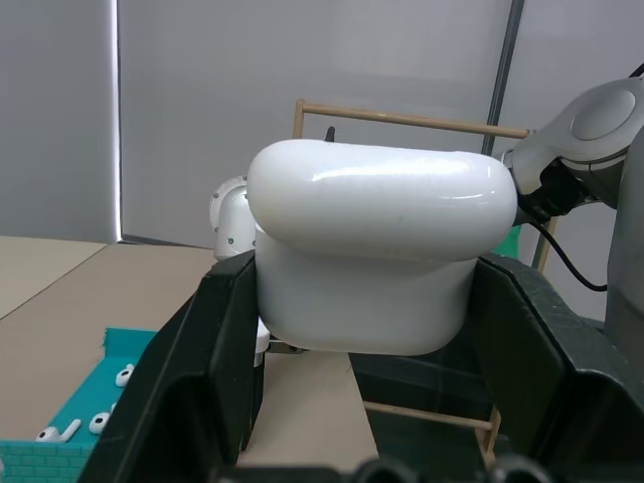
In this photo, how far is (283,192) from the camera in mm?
74

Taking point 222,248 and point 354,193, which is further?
point 222,248

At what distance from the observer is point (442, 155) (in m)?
0.079

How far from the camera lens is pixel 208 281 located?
3.17 inches

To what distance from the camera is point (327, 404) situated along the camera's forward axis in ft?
1.104

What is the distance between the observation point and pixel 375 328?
9.3 cm

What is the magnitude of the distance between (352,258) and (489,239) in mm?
28

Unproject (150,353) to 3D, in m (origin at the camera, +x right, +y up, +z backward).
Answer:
(-0.028, -0.018, -0.064)

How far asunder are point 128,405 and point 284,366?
0.336 meters

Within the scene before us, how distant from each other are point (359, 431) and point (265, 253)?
0.267m

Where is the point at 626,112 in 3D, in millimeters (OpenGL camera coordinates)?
(204, 88, -263)

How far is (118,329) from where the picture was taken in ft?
1.197

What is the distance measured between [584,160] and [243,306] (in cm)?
29.2

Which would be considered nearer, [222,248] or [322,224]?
[322,224]

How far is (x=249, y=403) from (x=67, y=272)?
569 mm

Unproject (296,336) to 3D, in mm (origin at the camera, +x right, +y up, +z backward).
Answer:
(-6, -22, -95)

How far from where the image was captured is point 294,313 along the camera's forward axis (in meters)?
0.092

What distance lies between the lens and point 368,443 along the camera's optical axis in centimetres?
29.8

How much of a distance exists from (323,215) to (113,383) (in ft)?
1.102

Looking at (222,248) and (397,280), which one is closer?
(397,280)

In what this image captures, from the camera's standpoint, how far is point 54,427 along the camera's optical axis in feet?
0.903
